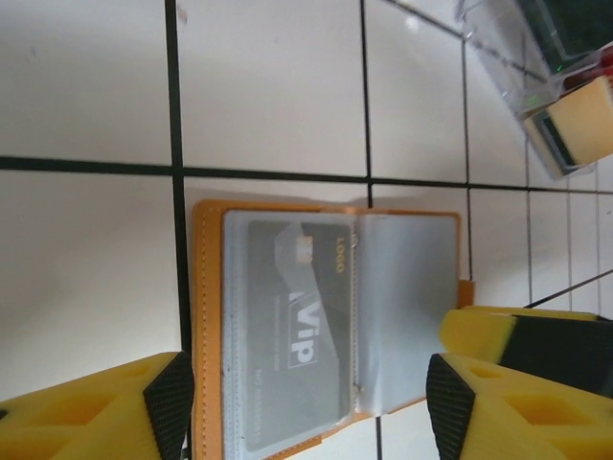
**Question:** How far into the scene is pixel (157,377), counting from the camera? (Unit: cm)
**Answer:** 7.5

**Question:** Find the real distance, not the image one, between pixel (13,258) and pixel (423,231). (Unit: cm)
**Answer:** 17.2

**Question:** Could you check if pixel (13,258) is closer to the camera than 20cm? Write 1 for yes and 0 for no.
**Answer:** 1

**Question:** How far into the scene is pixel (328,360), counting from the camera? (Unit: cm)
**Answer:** 16.1

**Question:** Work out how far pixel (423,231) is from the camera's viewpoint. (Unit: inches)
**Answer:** 7.8

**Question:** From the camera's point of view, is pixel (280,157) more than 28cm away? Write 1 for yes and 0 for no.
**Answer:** 0

